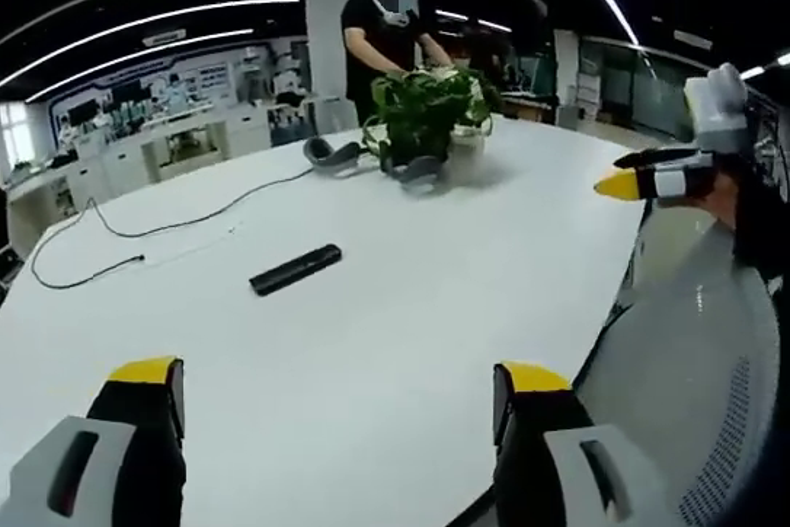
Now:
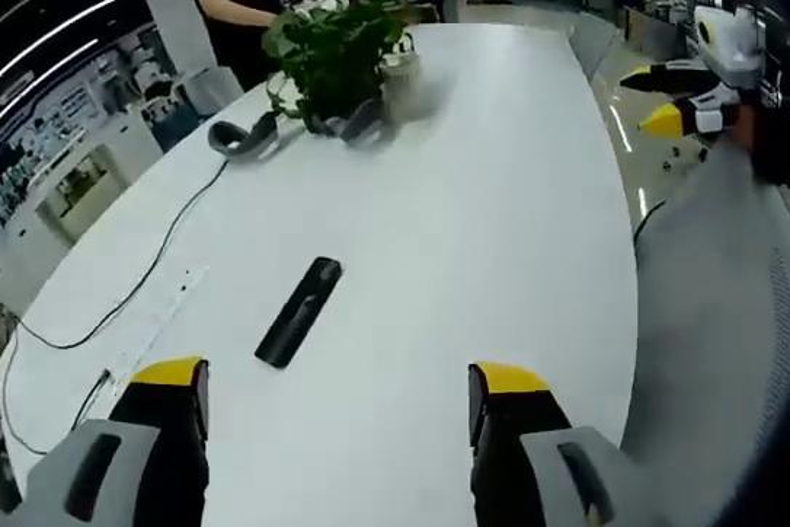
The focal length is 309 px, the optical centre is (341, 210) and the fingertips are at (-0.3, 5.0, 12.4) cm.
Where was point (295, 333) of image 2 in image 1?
[286, 279]
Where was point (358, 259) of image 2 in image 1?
[360, 255]
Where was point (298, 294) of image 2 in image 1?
[302, 259]
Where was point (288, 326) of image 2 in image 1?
[284, 274]
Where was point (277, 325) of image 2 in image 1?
[276, 270]
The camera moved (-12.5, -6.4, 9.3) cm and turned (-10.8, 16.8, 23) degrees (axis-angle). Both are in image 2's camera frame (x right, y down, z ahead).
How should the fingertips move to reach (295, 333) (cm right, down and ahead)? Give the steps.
Same point in image 1: (286, 279)
Lens distortion: small
With the camera's turn undone = (286, 279) rotated by (10.8, -16.8, -23) degrees = (213, 260)
Parallax in x = 213 − 295 = -82 px
Pixels from centre = 213 − 341 = -128 px
Depth = (focal length × move right − pixels from centre × move ahead) / parallax = (309 × (-12.5) − (-128) × 9.3) / (-82) = (-3862.5 − (-1190.4)) / (-82) = -2672.1 / (-82) = 32.6 cm
Right of the camera ≈ -5.2 cm
Down from the camera ≈ 13.8 cm
Offset = (right, down, depth) − fingertips = (-5.2, 13.8, 32.6) − (-0.3, 5.0, 12.4) = (-4.9, 8.8, 20.2) cm
Would the fingertips close on that exact spot? no
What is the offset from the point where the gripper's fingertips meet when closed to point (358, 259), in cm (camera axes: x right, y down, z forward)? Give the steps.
Same point in image 1: (360, 255)
Lens distortion: small
With the camera's turn undone = (360, 255) rotated by (10.8, -16.8, -23) degrees = (275, 205)
Parallax in x = 275 − 358 = -83 px
Pixels from centre = 275 − 341 = -66 px
Depth = (focal length × move right − pixels from centre × move ahead) / parallax = (309 × (-12.5) − (-66) × 9.3) / (-83) = (-3862.5 − (-613.8)) / (-83) = -3248.7 / (-83) = 39.1 cm
Right of the camera ≈ 2.2 cm
Down from the camera ≈ 6.4 cm
Offset = (right, down, depth) − fingertips = (2.2, 6.4, 39.1) − (-0.3, 5.0, 12.4) = (2.5, 1.4, 26.7) cm
Would the fingertips close on that exact spot? no
